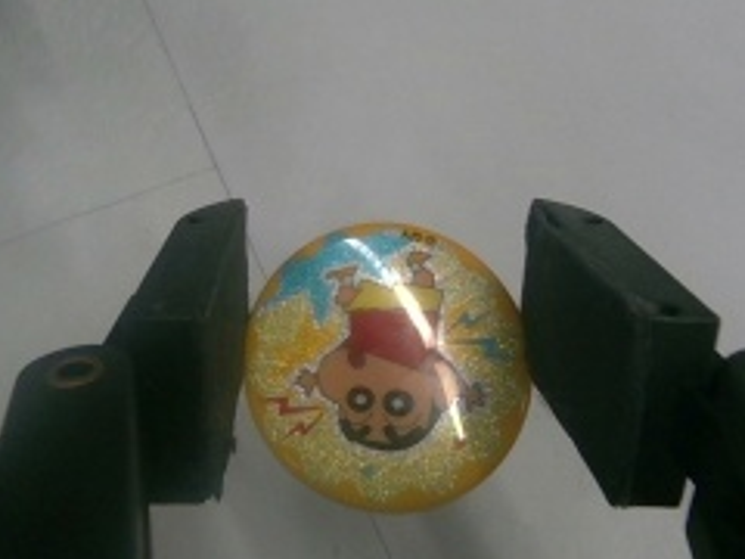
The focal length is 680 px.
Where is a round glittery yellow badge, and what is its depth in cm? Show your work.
Pixel: (386, 343)
Endpoints: (388, 225), (388, 510)
Apparent size = 510 − 225 = 285 px
True size ≈ 3.5 cm
Depth = focal length × true size / apparent size = 680 × 3.5 / 285 = 8.4 cm
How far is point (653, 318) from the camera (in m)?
0.067
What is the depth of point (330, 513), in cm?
12.8
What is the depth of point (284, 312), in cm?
8.6
